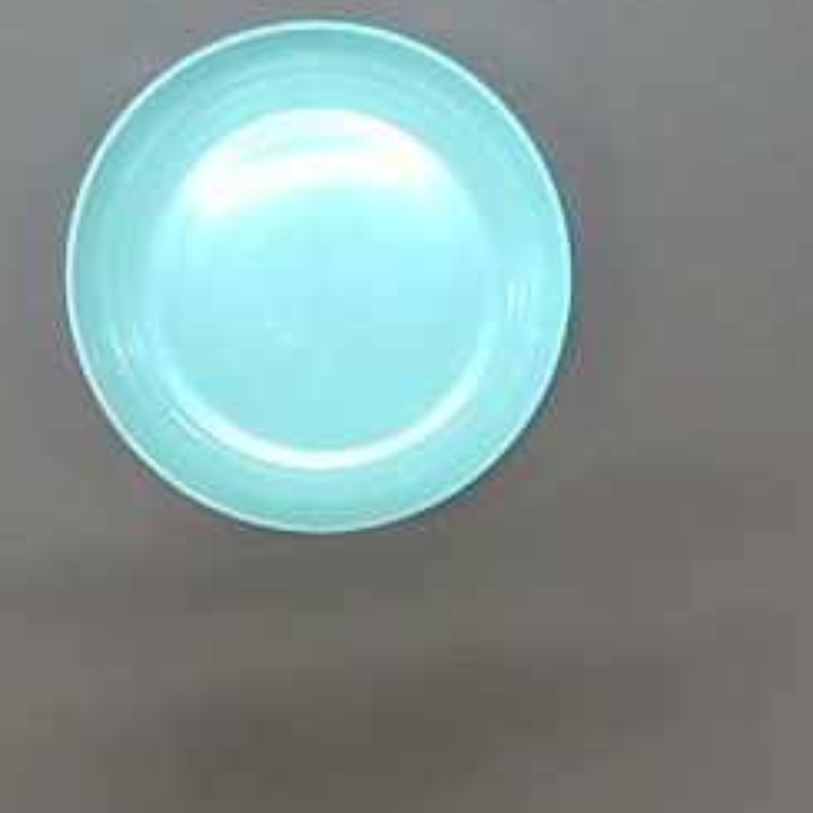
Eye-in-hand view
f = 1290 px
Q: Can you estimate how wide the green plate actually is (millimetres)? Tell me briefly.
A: About 196 millimeters.
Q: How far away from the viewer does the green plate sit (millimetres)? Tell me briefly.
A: Roughly 520 millimeters from the viewpoint.
